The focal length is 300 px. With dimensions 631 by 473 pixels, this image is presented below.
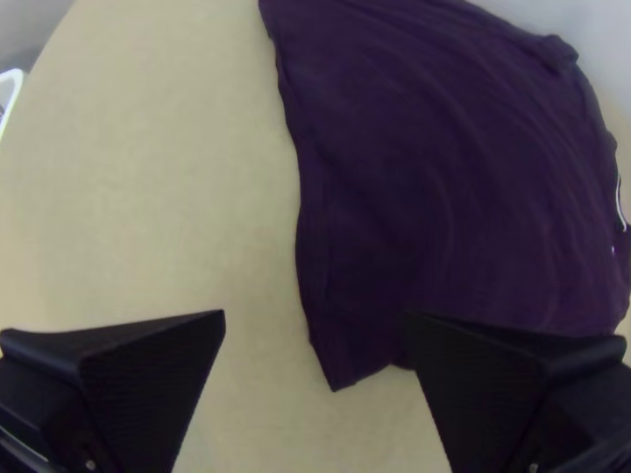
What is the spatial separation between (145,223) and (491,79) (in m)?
0.385

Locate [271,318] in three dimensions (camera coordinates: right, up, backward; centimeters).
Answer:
(-3.1, -5.7, -20.2)

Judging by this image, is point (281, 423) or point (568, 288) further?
point (568, 288)

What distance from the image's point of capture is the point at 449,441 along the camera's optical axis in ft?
0.221

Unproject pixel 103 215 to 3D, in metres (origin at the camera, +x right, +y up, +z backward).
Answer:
(-0.163, 0.017, -0.192)

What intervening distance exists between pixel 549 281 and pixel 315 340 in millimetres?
255

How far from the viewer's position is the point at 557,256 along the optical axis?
0.255 m

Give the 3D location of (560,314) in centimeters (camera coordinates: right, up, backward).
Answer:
(27.5, -8.5, -24.8)

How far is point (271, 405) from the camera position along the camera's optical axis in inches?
7.52

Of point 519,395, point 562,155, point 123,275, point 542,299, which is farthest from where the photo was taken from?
point 562,155

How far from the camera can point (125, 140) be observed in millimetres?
204

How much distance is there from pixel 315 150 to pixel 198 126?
3.74 inches

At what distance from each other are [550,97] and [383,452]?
48.0 cm

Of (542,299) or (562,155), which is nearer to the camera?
(542,299)

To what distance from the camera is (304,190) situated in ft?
0.722

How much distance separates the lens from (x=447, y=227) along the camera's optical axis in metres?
0.232

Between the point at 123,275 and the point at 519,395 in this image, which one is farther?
the point at 123,275

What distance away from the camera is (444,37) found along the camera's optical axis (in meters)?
0.277

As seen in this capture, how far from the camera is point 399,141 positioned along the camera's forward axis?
235 millimetres

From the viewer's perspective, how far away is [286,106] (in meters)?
0.229

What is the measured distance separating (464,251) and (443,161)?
7.9 centimetres

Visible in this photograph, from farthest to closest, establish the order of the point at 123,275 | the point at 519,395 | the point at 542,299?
the point at 542,299 > the point at 123,275 > the point at 519,395

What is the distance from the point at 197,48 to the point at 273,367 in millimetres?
282
